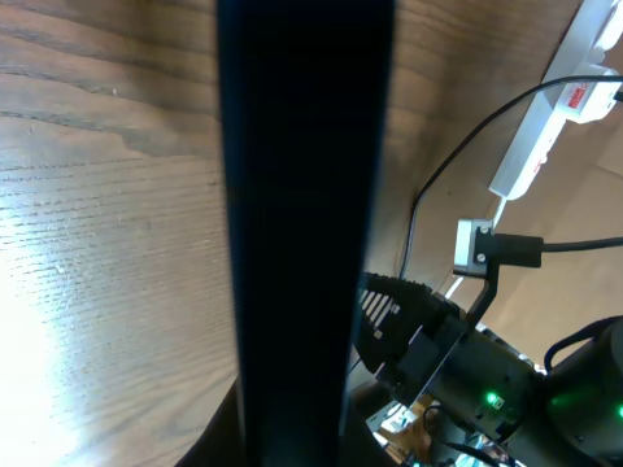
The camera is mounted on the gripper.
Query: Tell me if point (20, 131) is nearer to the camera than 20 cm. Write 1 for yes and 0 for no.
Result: 1
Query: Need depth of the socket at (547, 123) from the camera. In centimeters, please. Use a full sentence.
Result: The camera sees the socket at (547, 123) at a depth of 43.1 cm.
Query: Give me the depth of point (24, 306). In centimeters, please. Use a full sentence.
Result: The range from the camera to point (24, 306) is 18.1 cm.
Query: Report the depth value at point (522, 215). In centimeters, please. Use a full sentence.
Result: Point (522, 215) has a depth from the camera of 64.6 cm.
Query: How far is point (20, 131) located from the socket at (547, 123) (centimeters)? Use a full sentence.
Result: Going straight from point (20, 131) to the socket at (547, 123) covers 45.0 cm.
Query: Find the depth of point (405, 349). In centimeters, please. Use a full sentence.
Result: From the viewpoint of this photo, point (405, 349) is 27.8 cm away.
